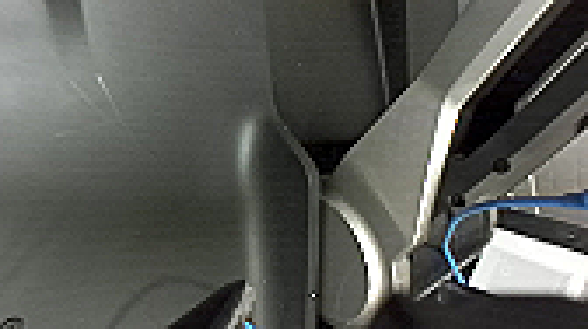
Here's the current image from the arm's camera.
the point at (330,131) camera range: 0.33 m
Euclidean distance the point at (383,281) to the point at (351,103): 0.21 m
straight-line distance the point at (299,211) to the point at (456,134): 0.11 m
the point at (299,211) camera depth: 0.23 m
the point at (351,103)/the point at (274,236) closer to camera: The point at (274,236)
